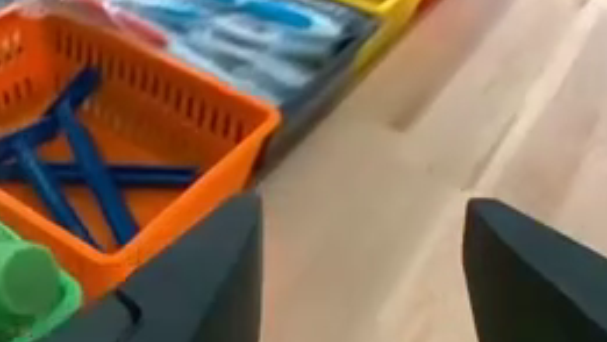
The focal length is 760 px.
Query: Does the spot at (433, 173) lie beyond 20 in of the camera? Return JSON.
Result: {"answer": false}
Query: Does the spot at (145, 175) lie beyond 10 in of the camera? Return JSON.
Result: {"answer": true}
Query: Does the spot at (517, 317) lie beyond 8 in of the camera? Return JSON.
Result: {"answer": false}
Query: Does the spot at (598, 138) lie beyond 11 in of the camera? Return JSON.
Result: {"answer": true}
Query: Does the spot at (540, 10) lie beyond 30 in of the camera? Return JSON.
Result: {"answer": false}
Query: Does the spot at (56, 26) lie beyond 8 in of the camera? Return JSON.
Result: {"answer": true}
